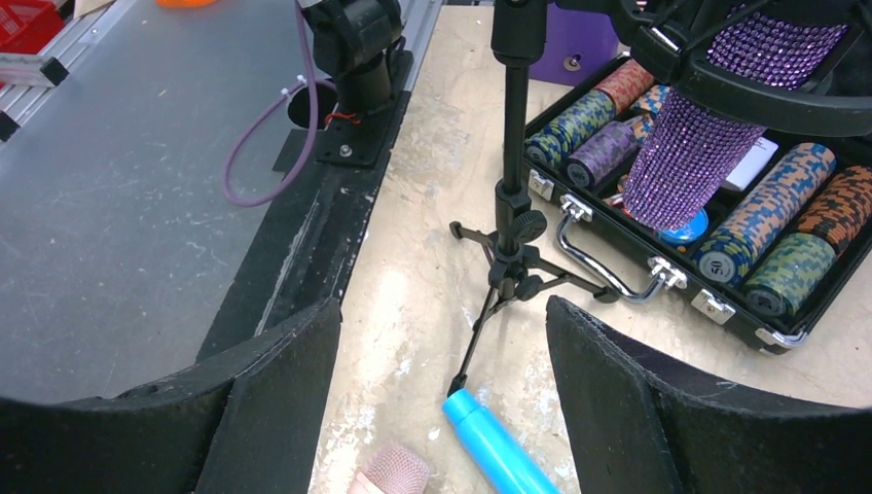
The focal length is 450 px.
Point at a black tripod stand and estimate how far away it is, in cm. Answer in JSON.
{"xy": [516, 221], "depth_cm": 26.2}
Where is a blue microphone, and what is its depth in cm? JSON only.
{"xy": [510, 457], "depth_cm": 31.0}
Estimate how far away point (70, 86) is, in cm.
61.9
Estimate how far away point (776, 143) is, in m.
0.433
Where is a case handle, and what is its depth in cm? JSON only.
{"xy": [667, 278], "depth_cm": 36.4}
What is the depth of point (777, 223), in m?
0.370
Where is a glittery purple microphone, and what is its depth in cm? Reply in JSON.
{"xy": [770, 50], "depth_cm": 12.0}
